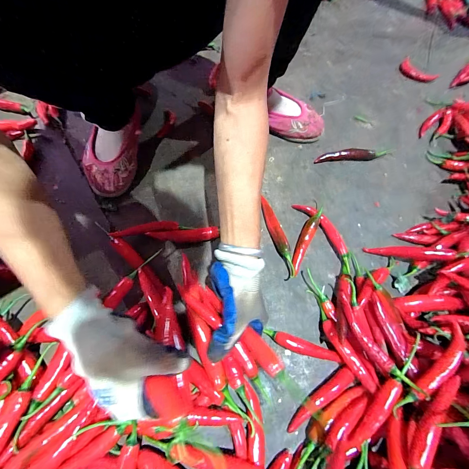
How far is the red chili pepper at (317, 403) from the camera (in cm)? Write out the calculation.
Edge pixels: (287, 430), (354, 376)
Actual size ≈ 11.4 cm
Apparent size = √((354 − 287)² + (430 − 376)²) = 86 px
Focal length ≈ 250 px
Depth = focal length × actual size / apparent size = 250 × 11.4 / 86 = 33.1 cm
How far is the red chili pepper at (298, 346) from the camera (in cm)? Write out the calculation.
Edge pixels: (263, 332), (342, 361)
Actual size ≈ 11.9 cm
Apparent size = √((342 − 263)² + (361 − 332)²) = 84 px
Depth = focal length × actual size / apparent size = 250 × 11.9 / 84 = 35.4 cm
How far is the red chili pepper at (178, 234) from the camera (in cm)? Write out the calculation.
Edge pixels: (146, 235), (218, 230)
Actual size ≈ 12.2 cm
Apparent size = √((218 − 146)² + (235 − 230)²) = 72 px
Depth = focal length × actual size / apparent size = 250 × 12.2 / 72 = 42.4 cm
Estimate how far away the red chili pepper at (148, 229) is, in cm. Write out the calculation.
Edge pixels: (108, 233), (178, 223)
Actual size ≈ 11.9 cm
Apparent size = √((178 − 108)² + (233 − 223)²) = 71 px
Depth = focal length × actual size / apparent size = 250 × 11.9 / 71 = 41.9 cm
